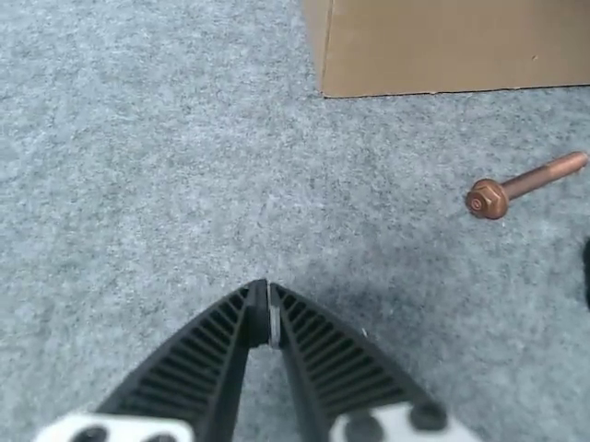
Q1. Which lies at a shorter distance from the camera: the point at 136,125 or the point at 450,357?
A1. The point at 450,357

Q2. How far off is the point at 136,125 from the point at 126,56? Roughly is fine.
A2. Around 6 centimetres

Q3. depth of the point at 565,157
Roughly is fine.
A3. Around 22 centimetres

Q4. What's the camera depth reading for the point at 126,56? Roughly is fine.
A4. Around 25 centimetres

